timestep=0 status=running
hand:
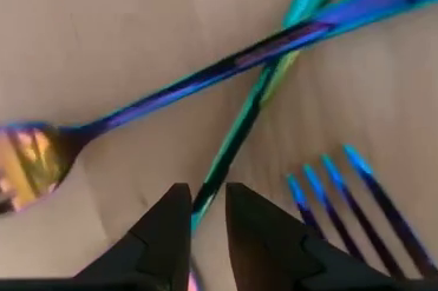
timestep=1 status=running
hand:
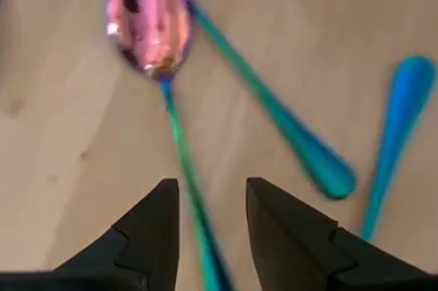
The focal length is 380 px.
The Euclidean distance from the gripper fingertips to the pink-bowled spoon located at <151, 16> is 12.4 cm.
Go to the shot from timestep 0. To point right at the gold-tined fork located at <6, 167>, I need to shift 6.2 cm left and 0.7 cm up.
